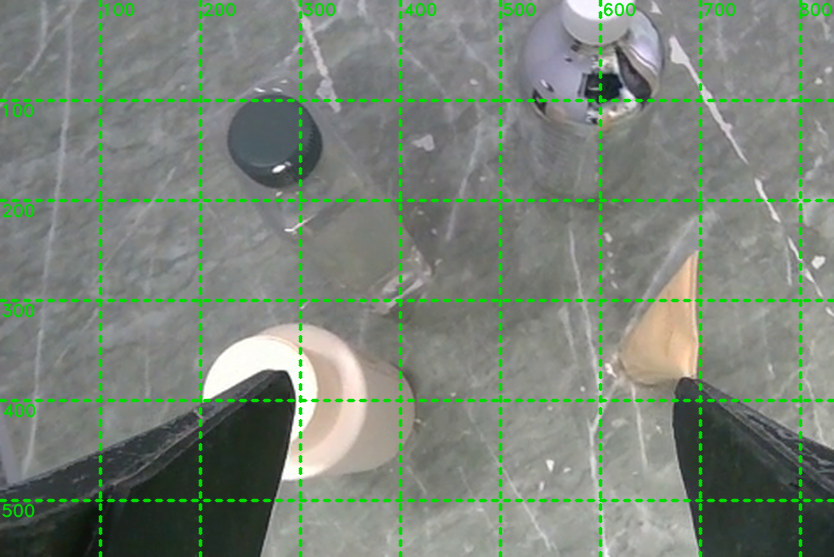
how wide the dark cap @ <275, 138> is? 38 millimeters.
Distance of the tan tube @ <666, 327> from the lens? 305 millimeters.
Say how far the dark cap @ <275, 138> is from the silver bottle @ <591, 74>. 147 millimeters.
